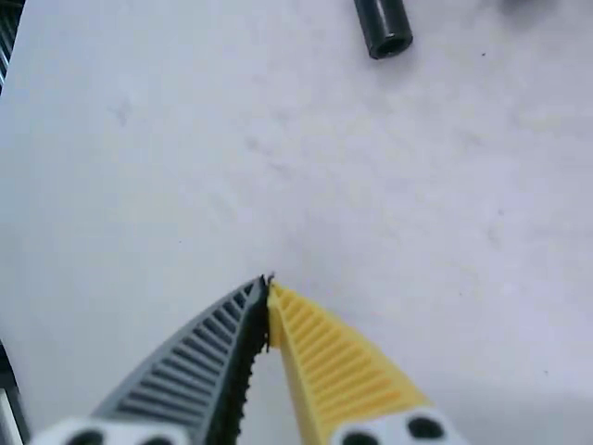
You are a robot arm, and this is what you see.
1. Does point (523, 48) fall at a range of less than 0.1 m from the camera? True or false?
False
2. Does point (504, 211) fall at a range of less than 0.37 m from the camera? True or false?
True
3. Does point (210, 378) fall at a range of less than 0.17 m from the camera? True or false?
True
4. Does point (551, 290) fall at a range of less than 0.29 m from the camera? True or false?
True
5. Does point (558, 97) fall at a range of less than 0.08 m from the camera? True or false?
False
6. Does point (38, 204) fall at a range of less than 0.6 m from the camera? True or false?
True
